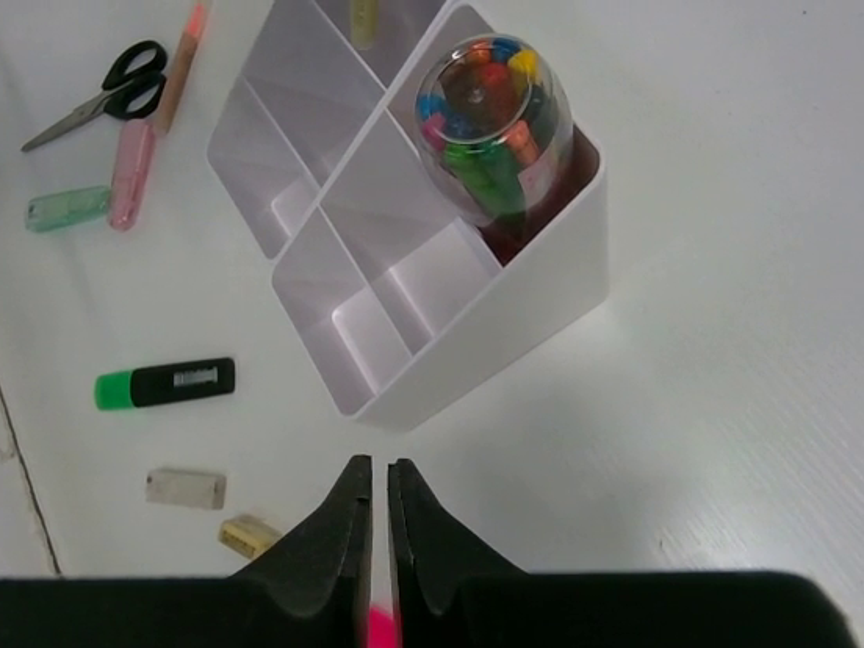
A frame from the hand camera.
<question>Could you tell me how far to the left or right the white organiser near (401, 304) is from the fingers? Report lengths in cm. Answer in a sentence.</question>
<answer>Lining my fingers up with the white organiser near (401, 304) takes a sideways move of 1.1 cm to the right.</answer>
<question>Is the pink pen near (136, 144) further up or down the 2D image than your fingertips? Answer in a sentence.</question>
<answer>In the 2D image, the pink pen near (136, 144) appears further up.</answer>
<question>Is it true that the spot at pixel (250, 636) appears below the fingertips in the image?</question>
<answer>Yes.</answer>
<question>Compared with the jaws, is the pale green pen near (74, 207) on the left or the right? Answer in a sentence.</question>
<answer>From the hand's current position, the pale green pen near (74, 207) is to the left.</answer>
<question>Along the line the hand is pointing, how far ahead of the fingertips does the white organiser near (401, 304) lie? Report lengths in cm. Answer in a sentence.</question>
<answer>In the pointing direction, the distance still to close between the jaws and the white organiser near (401, 304) is 19.2 cm.</answer>
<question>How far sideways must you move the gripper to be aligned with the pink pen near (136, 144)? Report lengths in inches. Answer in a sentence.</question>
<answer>To be in line with the pink pen near (136, 144), the fingertips should slide 7.2 in to the left.</answer>
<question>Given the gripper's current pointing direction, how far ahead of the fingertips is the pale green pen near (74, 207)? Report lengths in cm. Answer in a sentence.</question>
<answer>Along the gripper's pointing direction, the pale green pen near (74, 207) lies ahead of the fingertips by 33.2 cm.</answer>
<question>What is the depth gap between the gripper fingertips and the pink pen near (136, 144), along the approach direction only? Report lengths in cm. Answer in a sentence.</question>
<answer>Looking down the gripper's axis, the fingertips are behind the pink pen near (136, 144) by 35.6 cm.</answer>
